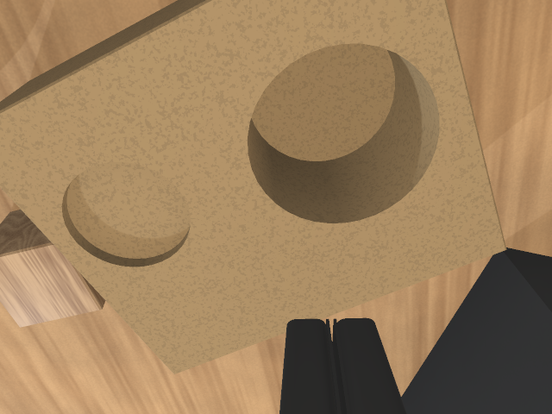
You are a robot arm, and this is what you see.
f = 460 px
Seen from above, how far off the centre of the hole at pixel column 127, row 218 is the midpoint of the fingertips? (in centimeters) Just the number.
5.1
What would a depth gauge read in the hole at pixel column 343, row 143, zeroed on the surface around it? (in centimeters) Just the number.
3.7
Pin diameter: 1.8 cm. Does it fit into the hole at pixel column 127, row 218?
Yes
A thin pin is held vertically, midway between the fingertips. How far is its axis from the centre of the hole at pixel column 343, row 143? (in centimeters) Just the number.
3.7
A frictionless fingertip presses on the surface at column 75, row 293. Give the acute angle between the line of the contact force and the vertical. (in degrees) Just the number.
0
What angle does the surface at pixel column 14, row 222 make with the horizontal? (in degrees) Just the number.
90
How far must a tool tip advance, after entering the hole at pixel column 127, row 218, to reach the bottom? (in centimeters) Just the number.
0.4
